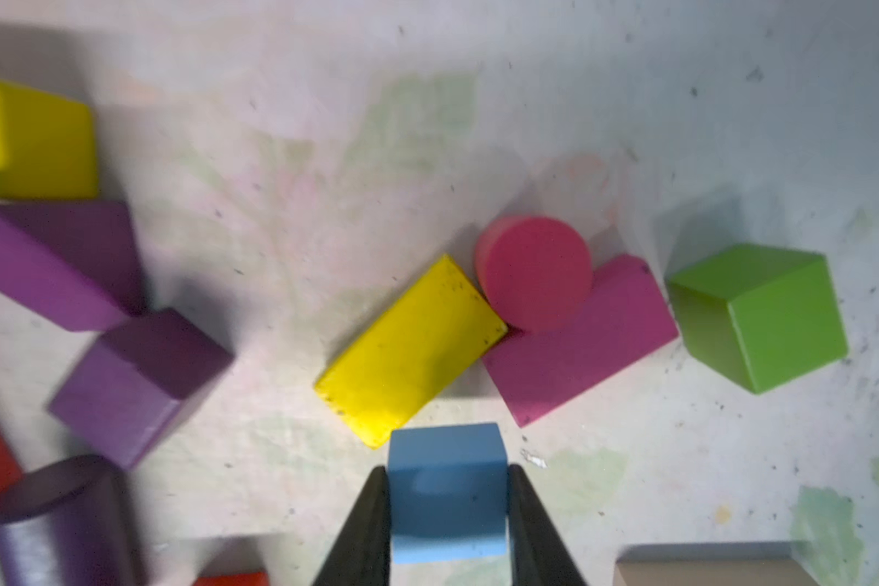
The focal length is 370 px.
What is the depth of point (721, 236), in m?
0.13
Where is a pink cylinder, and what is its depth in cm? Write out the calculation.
Location: (534, 272)
Edge pixels: (478, 279), (591, 265)
Span in pixels = √((591 − 478)² + (279 − 265)²) = 114 px
Real span ≈ 3.1 cm
Depth = focal length × real span / span in pixels = 370 × 3.1 / 114 = 10.1 cm
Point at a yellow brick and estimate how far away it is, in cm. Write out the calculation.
Location: (408, 349)
Edge pixels: (377, 319), (442, 390)
Span in pixels = √((442 − 377)² + (390 − 319)²) = 96 px
Real span ≈ 3.0 cm
Depth = focal length × real span / span in pixels = 370 × 3.0 / 96 = 11.6 cm
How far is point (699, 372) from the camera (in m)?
0.14
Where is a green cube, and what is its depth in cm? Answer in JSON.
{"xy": [758, 316], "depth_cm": 10.5}
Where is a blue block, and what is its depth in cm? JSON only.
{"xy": [446, 521], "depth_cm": 8.6}
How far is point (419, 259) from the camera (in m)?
0.13
